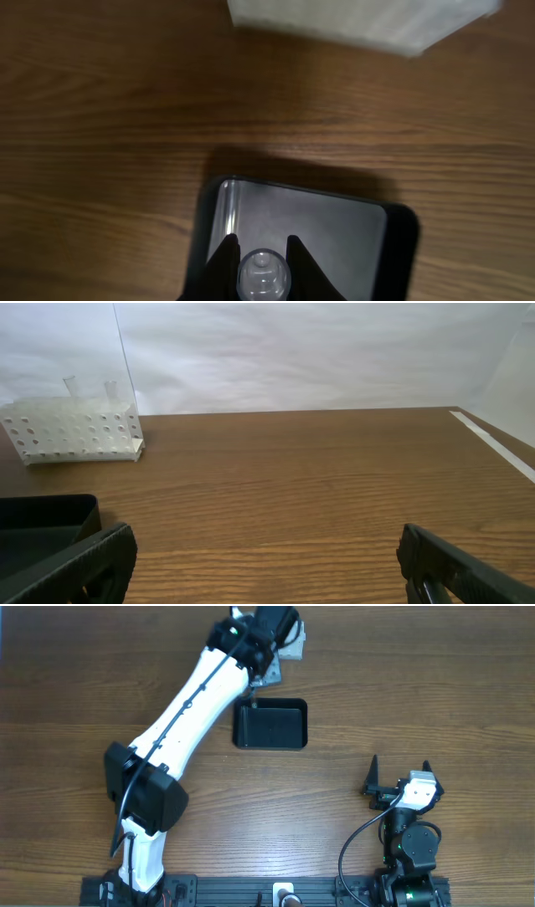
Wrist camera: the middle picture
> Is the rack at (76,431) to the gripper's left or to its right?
left
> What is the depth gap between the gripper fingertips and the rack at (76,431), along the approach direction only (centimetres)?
28.7
